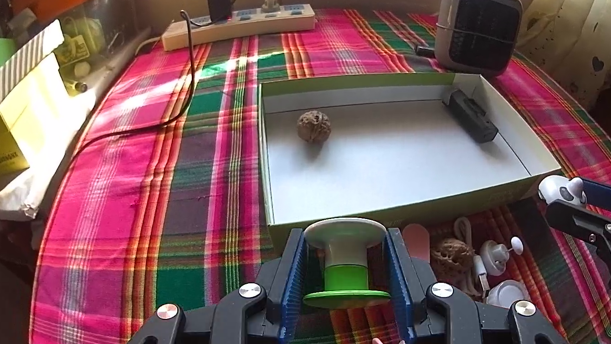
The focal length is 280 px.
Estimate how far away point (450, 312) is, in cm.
6.6
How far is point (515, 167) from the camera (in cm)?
23.6
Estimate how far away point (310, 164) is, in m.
0.218
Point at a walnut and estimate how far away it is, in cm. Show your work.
Position in the image: (315, 125)
Edge pixels: (297, 127), (330, 127)
Size in the image = 330 - 297 = 33 px
Real size: about 2.6 cm
Distance from the camera = focal length * real size / size in the image = 280 * 2.6 / 33 = 22.1 cm
